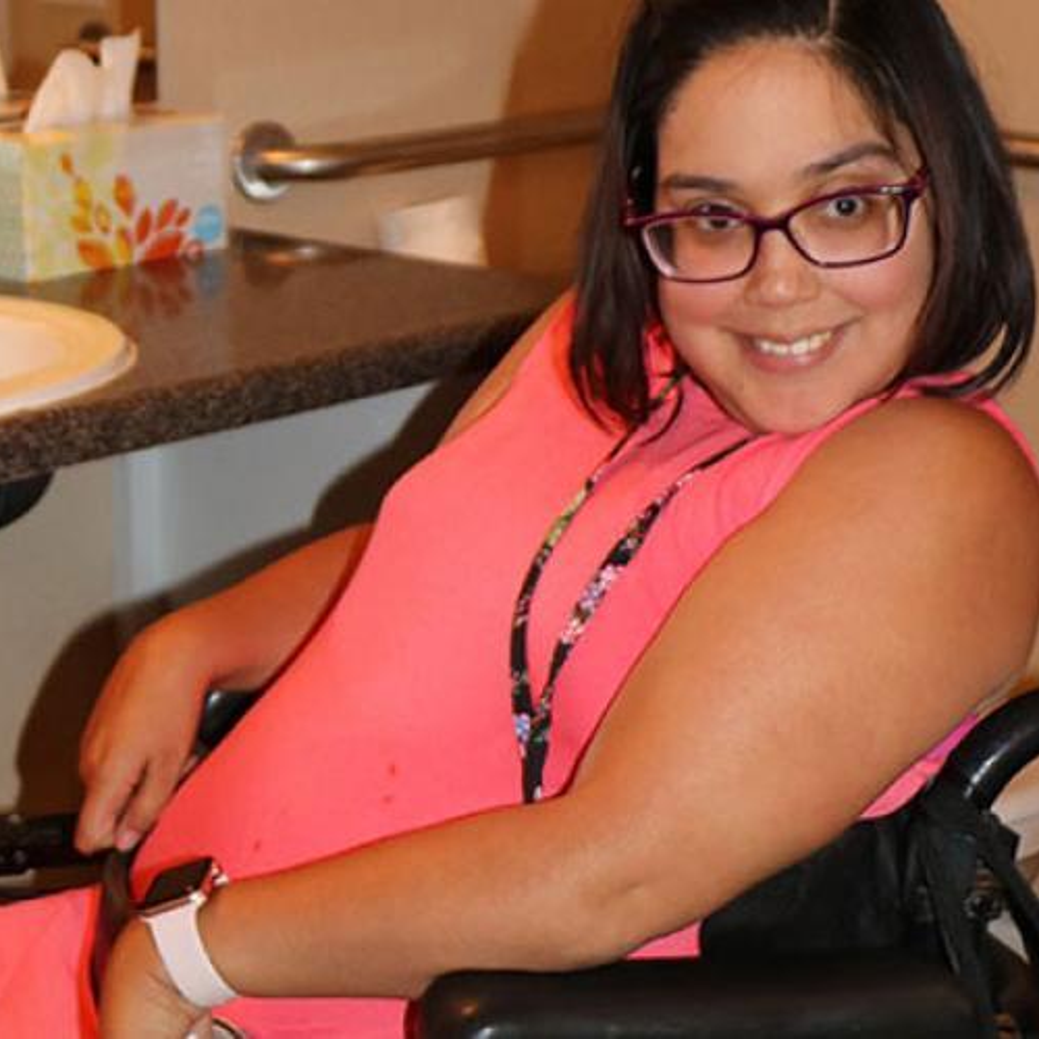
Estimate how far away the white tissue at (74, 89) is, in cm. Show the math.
Endpoints: (23, 131), (139, 32)
Physical size ≈ 14.3 cm
Size in pixels = √((139 - 23)² + (131 - 32)²) = 153 px
Focal length ≈ 2630 px
Distance = focal length × physical size / size in pixels = 2630 × 14.3 / 153 = 245.8 cm
